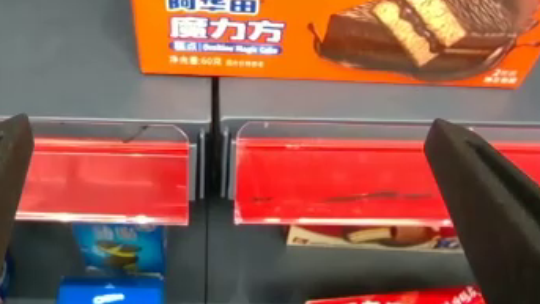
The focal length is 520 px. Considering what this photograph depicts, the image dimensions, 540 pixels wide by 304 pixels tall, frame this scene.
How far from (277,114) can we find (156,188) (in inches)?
2.55

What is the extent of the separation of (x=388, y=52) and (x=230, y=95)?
7.3 cm

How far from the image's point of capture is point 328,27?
0.747 ft

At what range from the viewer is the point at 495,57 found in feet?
0.799

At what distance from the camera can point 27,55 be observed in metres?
0.246

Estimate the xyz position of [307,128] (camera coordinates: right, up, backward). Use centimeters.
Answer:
(1.6, 1.1, -23.6)

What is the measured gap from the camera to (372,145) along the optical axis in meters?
0.234

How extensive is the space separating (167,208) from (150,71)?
0.218 ft

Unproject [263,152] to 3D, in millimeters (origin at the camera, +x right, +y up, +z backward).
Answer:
(-4, 0, -228)

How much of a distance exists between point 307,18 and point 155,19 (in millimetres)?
66

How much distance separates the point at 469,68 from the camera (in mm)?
248

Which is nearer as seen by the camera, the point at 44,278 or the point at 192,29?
the point at 192,29

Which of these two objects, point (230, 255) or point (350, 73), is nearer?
point (350, 73)

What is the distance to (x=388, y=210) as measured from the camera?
0.809ft

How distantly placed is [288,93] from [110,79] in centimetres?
8.5

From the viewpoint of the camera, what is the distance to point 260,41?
23.2 centimetres

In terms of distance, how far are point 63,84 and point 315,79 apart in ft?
0.395

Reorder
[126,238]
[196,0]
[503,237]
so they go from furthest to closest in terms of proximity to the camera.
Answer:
[126,238] → [196,0] → [503,237]

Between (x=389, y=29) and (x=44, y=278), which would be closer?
(x=389, y=29)

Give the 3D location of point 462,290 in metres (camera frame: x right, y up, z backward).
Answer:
(0.178, -0.131, -0.519)

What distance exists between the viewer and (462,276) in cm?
63.9

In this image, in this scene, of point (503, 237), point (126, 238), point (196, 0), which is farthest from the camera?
point (126, 238)

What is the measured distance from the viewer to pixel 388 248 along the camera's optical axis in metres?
0.658
